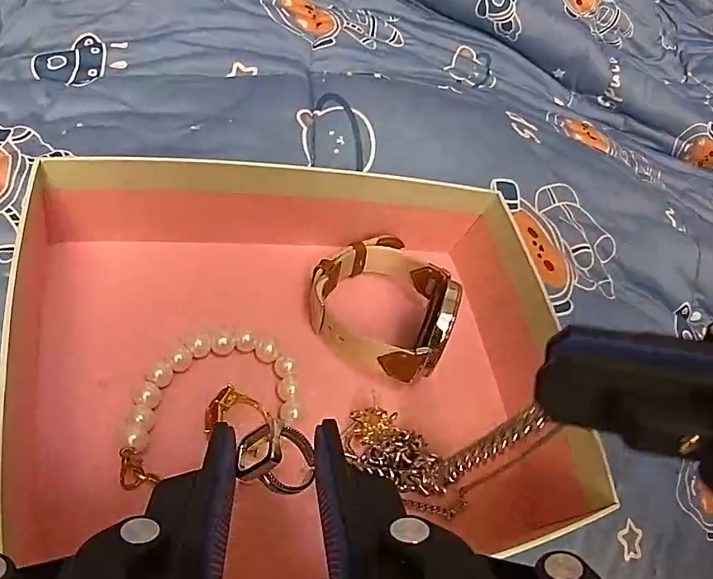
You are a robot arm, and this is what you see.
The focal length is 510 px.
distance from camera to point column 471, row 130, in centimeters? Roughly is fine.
Looks like 29 centimeters.
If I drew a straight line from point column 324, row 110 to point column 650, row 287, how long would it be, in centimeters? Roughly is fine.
Roughly 24 centimeters in a straight line.
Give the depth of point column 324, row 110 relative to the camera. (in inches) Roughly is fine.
Approximately 10 inches.
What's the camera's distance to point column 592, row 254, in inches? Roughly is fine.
Maybe 12 inches.
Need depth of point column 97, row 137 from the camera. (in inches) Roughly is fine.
It's 8 inches away.
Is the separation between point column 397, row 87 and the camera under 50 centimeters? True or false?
true
